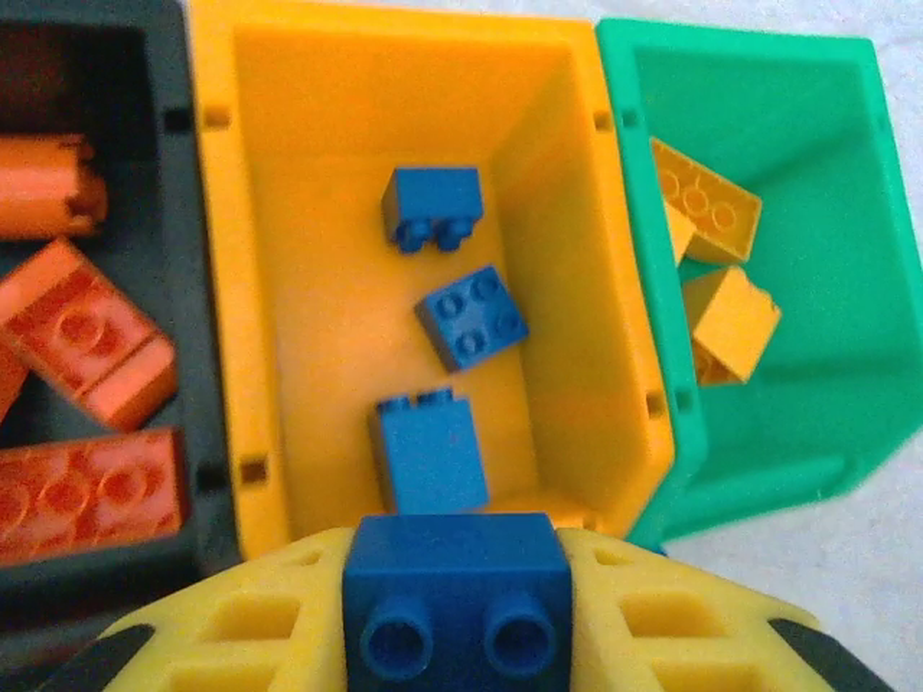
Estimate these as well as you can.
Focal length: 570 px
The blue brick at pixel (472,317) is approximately thirty-five millimetres in width.
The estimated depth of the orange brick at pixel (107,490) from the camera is one hundred seventy-four millimetres.
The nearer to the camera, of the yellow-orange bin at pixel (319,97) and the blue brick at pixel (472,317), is the yellow-orange bin.
